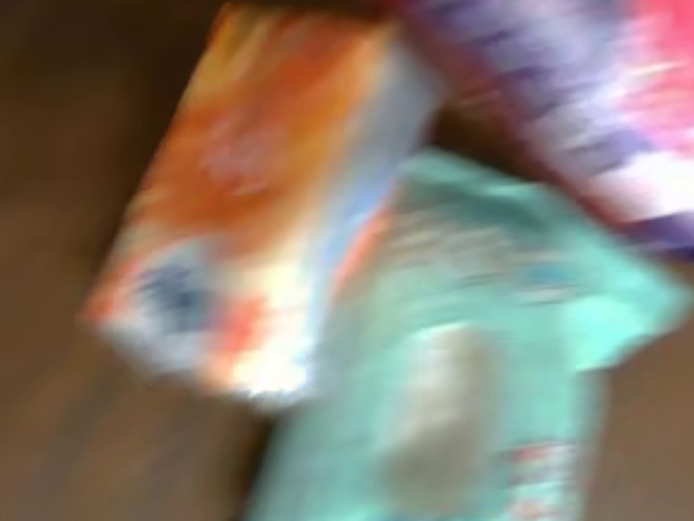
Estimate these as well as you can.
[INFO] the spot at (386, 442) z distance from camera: 17.1 cm
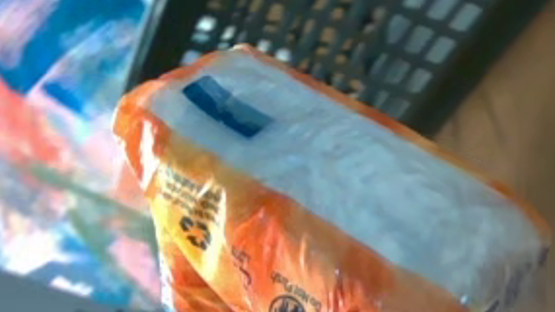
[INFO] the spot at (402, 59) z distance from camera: 53.7 cm
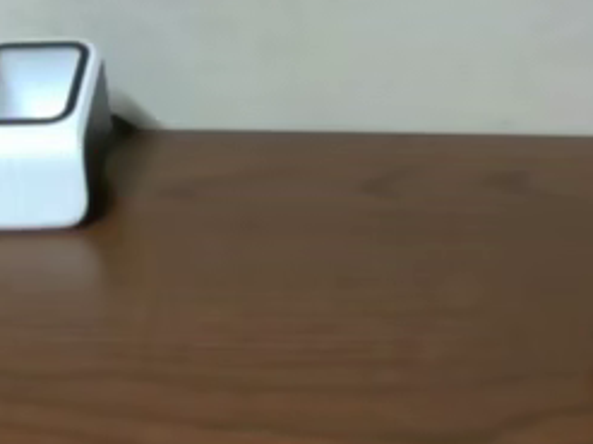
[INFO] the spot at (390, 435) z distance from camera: 33.4 cm
